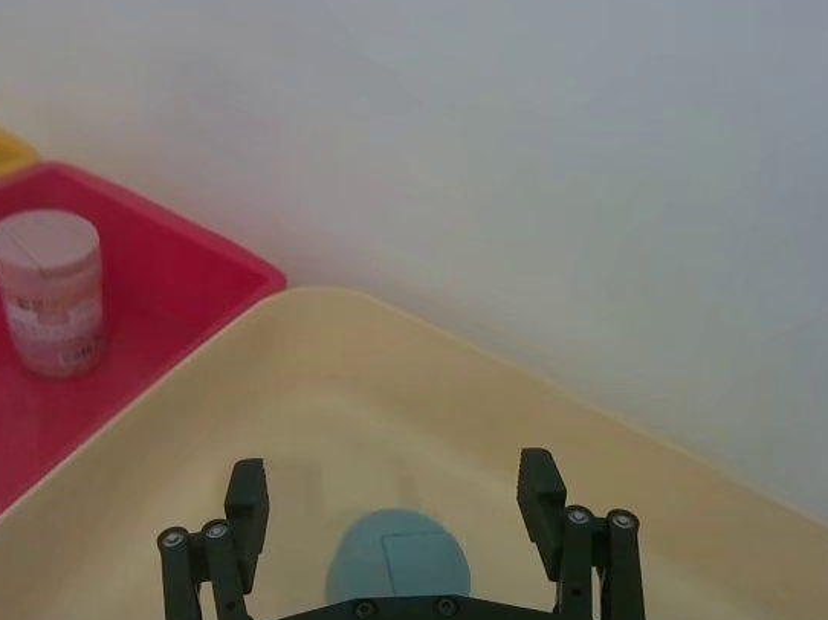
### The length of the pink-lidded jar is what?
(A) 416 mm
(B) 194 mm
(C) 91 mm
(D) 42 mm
C

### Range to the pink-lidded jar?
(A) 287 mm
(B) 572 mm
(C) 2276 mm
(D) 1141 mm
A

